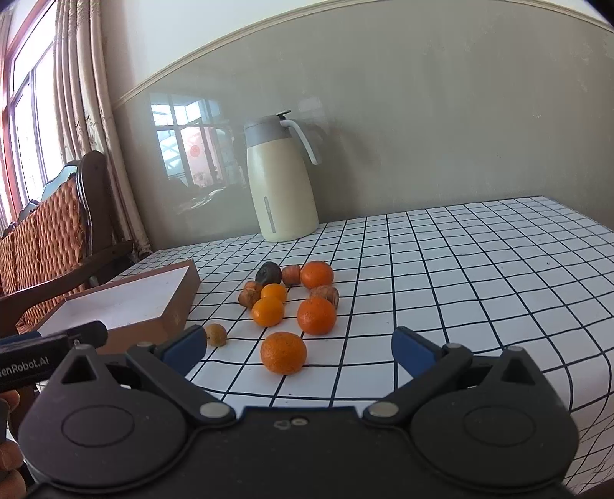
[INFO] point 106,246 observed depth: 30.4 inches
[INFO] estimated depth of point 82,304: 18.3 inches
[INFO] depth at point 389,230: 21.0 inches
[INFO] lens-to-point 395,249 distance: 17.5 inches
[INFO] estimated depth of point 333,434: 1.9 inches
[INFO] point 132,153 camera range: 31.4 inches
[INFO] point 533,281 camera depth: 9.9 inches
